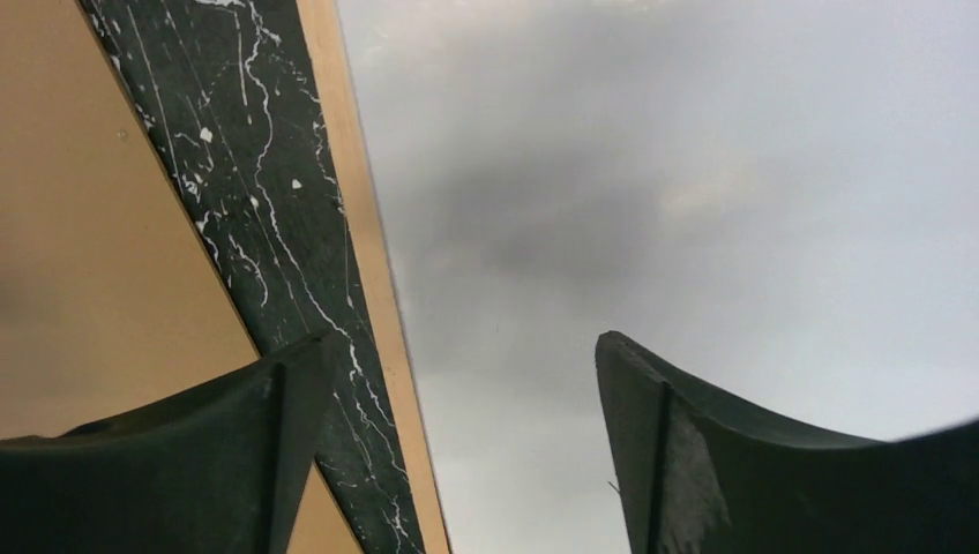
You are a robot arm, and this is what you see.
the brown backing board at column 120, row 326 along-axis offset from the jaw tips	9 centimetres
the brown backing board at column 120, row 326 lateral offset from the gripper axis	21 centimetres to the left
